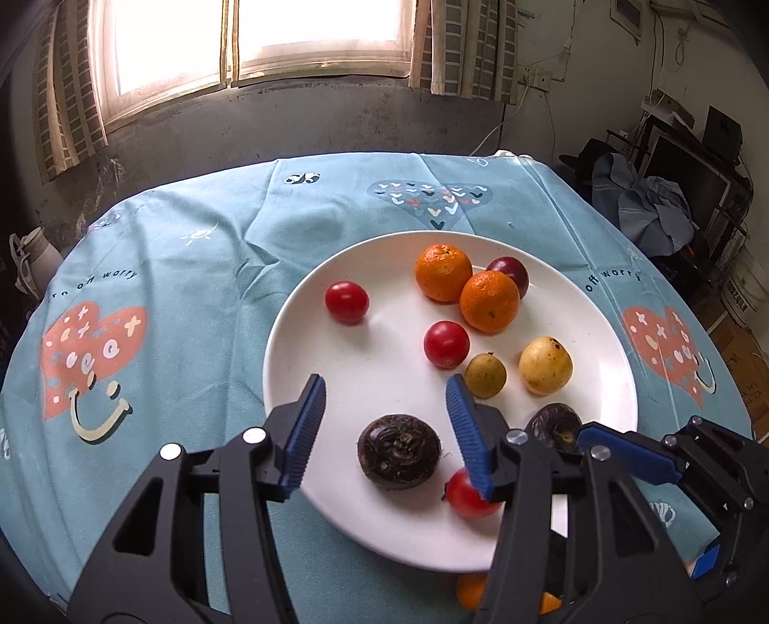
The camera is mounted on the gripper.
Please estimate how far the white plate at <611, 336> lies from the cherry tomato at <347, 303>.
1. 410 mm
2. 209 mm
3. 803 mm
2
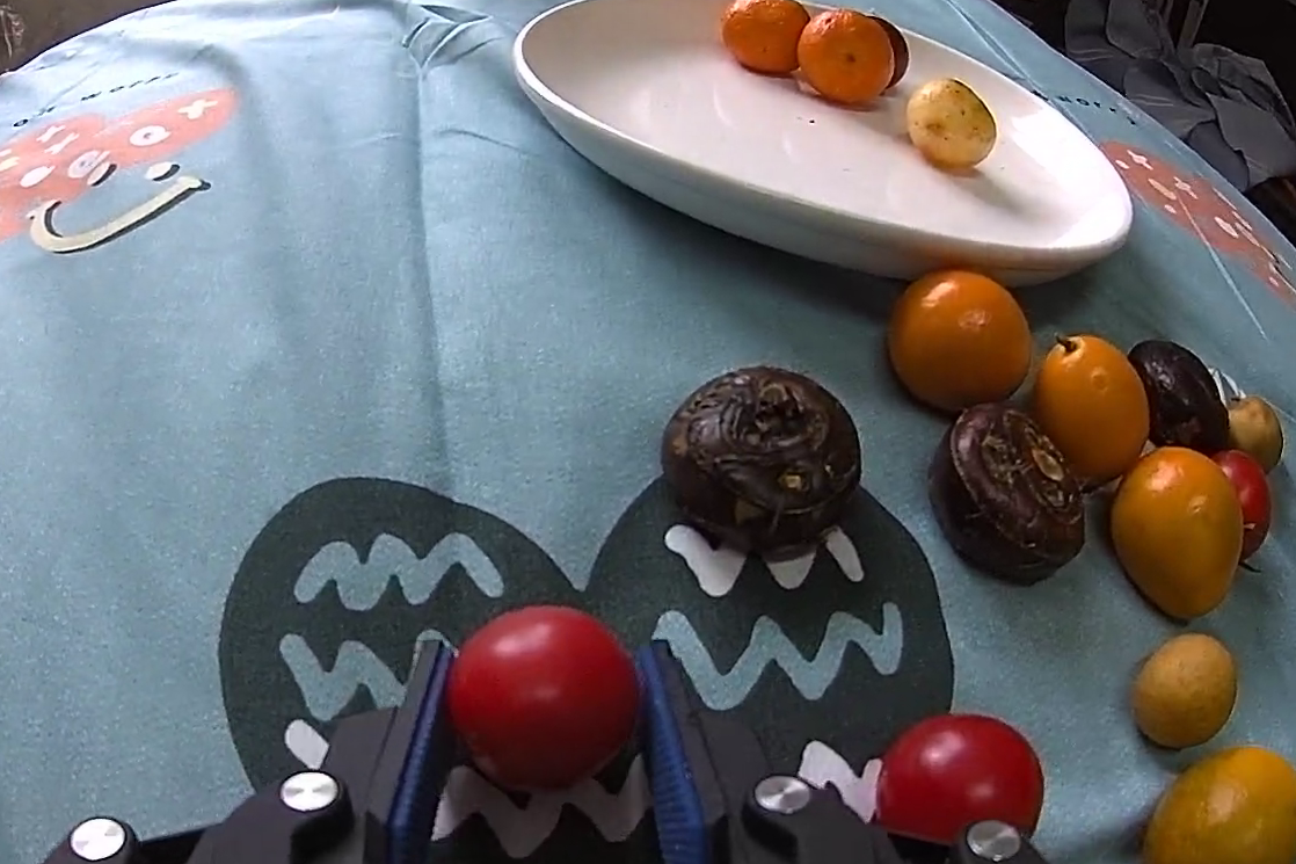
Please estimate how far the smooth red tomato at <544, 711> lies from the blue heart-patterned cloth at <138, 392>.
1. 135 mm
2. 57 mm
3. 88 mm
1
